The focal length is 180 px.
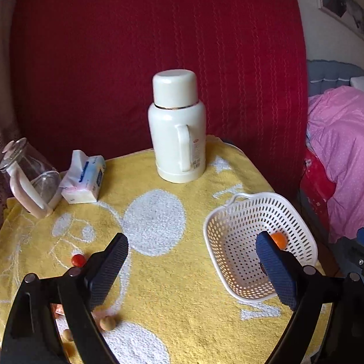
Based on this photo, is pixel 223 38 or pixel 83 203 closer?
pixel 83 203

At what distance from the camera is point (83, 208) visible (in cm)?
38.9

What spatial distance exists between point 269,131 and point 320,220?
0.70 meters

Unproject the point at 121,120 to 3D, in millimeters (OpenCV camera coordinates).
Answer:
(-297, -298, 802)

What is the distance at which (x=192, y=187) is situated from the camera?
411mm

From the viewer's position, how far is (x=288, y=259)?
77 mm

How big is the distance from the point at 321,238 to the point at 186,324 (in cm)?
118.0

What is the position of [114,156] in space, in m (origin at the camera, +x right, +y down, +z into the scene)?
(-0.357, -0.135, 0.892)

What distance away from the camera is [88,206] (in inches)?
15.43

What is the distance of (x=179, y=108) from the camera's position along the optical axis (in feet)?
1.03

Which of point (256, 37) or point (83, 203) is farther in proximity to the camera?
point (256, 37)

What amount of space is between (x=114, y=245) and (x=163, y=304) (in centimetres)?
21.8

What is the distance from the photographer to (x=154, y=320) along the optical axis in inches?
8.74

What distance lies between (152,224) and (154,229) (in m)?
0.01

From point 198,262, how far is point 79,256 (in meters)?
0.23

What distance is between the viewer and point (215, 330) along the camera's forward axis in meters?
0.20

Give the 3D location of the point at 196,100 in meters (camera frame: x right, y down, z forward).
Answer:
(0.028, -0.160, 0.326)

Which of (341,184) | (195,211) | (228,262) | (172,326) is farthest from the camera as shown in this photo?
(341,184)

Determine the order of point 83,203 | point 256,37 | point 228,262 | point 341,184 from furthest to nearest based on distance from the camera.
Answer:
point 341,184, point 256,37, point 83,203, point 228,262

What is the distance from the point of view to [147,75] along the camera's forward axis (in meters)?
0.71

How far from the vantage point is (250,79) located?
2.512ft

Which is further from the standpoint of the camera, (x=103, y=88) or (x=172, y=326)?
(x=103, y=88)

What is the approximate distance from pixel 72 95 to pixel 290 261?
3.213 feet
